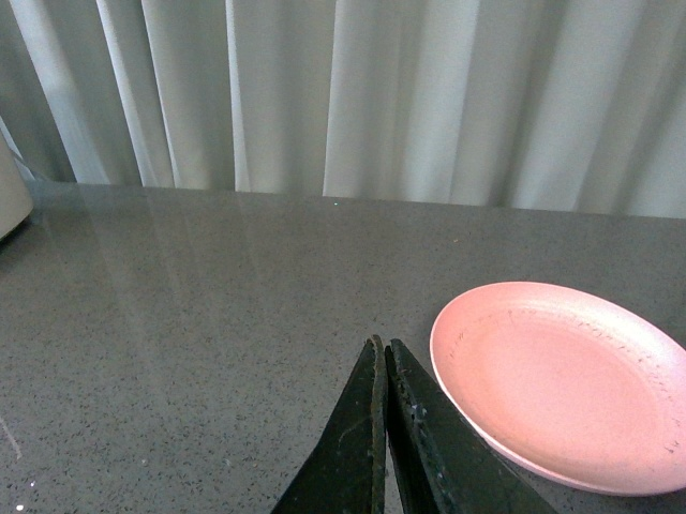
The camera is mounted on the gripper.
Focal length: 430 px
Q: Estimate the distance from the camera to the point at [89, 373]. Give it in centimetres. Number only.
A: 39.2
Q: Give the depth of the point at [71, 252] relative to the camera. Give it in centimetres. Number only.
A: 58.6
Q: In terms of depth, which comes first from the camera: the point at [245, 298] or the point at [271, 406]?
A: point at [271, 406]
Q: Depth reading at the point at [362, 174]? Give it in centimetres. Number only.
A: 69.5
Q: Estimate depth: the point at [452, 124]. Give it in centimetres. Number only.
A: 61.9
